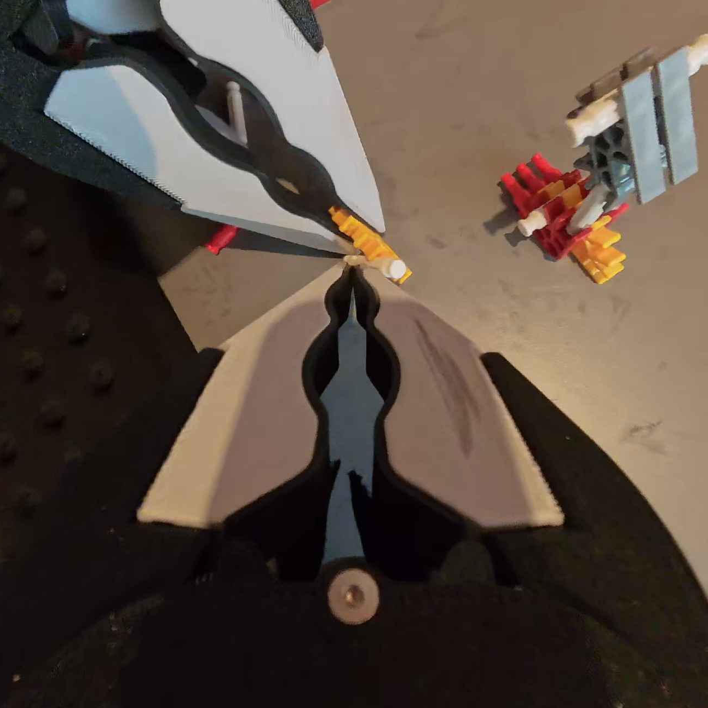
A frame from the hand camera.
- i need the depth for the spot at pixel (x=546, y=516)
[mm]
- I'd say 67 mm.
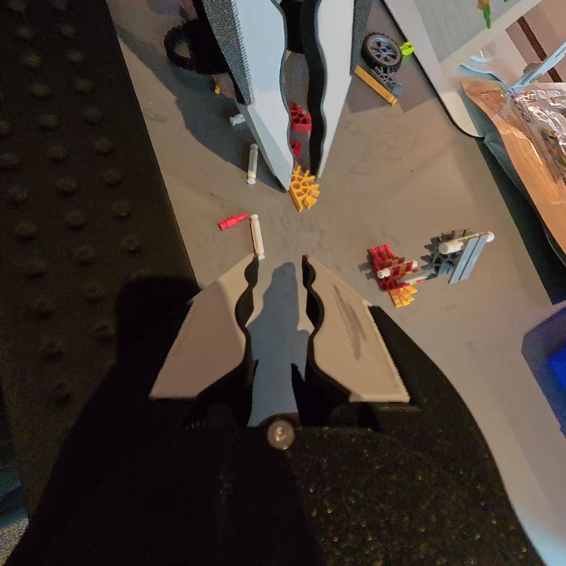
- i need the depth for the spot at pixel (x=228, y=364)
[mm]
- I'd say 71 mm.
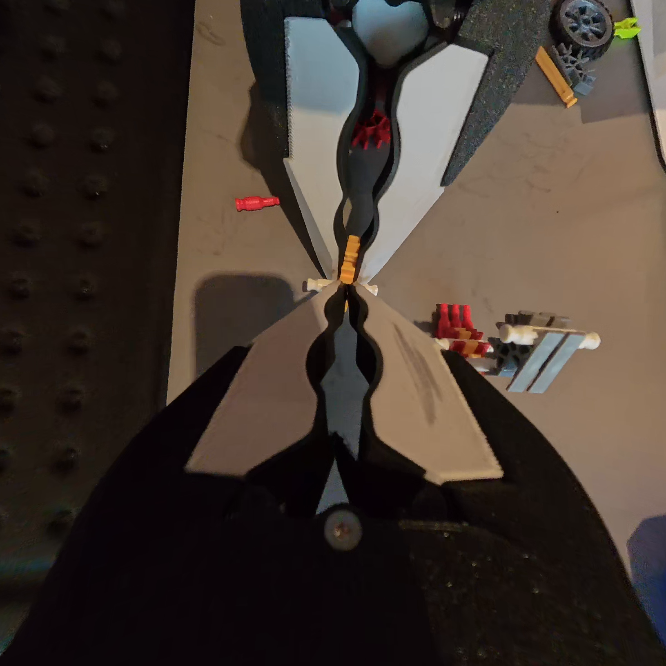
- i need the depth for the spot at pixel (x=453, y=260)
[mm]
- I'd say 180 mm.
